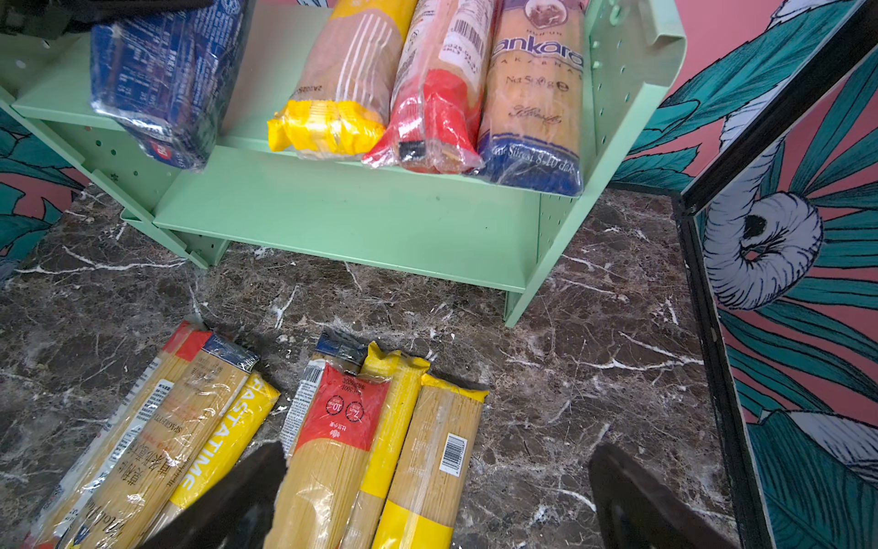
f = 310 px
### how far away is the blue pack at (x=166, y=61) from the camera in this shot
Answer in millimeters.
About 194 mm

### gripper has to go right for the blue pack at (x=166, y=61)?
Nope

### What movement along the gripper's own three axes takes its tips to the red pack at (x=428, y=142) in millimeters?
Left by 2 mm, up by 75 mm and forward by 141 mm

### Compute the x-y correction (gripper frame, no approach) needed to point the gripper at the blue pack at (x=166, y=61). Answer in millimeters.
Left by 167 mm and up by 118 mm

